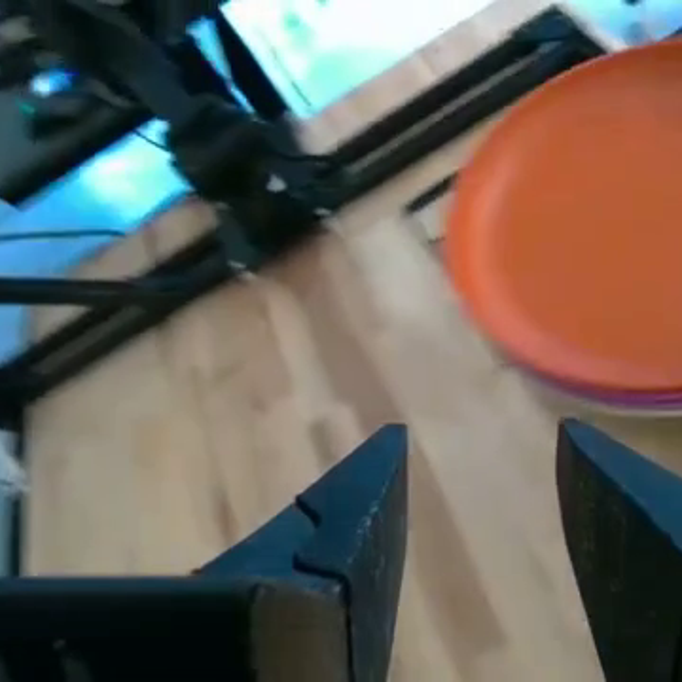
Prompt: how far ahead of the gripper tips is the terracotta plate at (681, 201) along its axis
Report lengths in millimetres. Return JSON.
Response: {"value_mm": 215}

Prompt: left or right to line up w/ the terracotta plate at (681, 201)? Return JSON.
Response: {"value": "right"}

